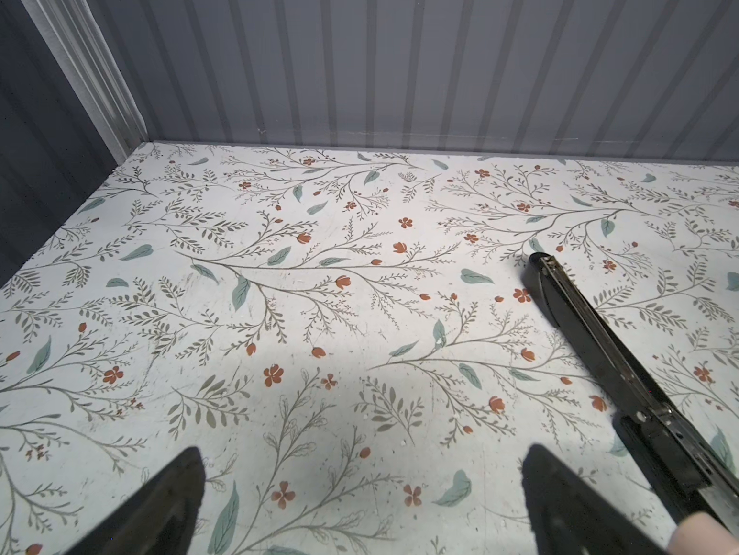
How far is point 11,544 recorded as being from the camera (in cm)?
18.7

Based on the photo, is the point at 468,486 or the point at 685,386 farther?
the point at 685,386

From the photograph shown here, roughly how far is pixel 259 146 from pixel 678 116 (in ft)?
1.96

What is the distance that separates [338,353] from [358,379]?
0.091 ft

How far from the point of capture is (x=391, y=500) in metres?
0.21

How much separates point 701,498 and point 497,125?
0.44 meters

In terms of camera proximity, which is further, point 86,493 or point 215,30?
point 215,30

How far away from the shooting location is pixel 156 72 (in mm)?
455

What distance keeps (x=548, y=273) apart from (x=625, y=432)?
0.12 m

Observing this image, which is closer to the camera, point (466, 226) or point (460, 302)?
point (460, 302)

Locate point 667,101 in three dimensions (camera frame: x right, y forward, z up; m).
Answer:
(0.404, 0.447, 0.222)

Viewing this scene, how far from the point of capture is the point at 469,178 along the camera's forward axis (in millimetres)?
430

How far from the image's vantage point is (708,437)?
23.3 centimetres

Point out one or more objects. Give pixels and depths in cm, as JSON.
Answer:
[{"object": "long black stapler", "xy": [599, 341], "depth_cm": 25.0}, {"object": "small stapler", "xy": [660, 425], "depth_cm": 21.1}]

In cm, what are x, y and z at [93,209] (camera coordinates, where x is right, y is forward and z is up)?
(-33.4, 38.2, 7.7)

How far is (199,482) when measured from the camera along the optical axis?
9.2 cm

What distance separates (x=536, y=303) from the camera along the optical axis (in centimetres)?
30.5

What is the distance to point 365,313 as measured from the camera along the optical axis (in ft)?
0.97
